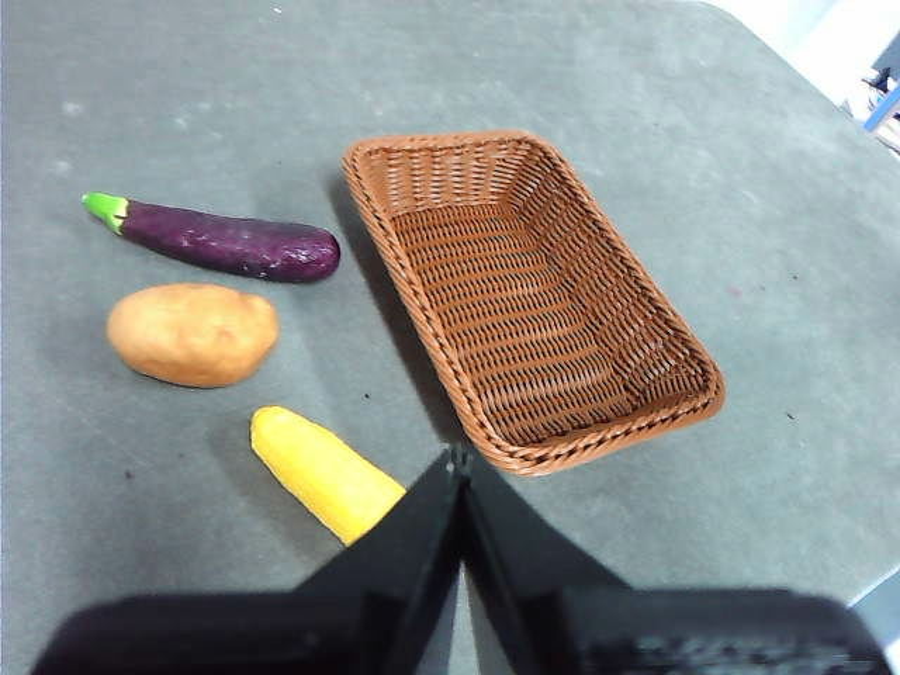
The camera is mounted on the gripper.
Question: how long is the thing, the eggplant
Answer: 6.1 inches.

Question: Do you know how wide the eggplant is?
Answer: 1.5 inches.

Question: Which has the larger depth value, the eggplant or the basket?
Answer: The basket.

